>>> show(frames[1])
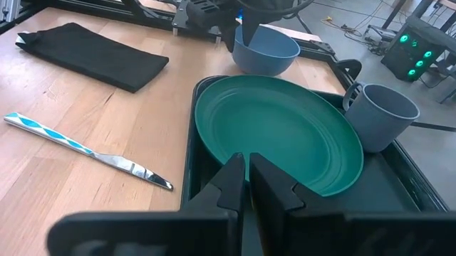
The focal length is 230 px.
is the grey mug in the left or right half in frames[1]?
right

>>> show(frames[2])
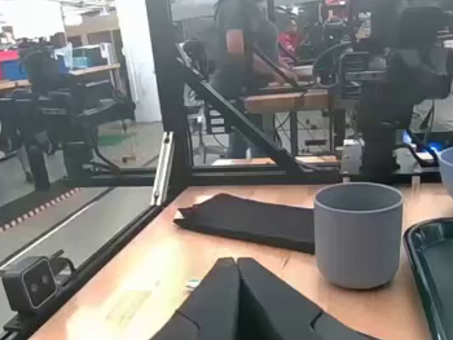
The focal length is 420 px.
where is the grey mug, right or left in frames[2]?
right

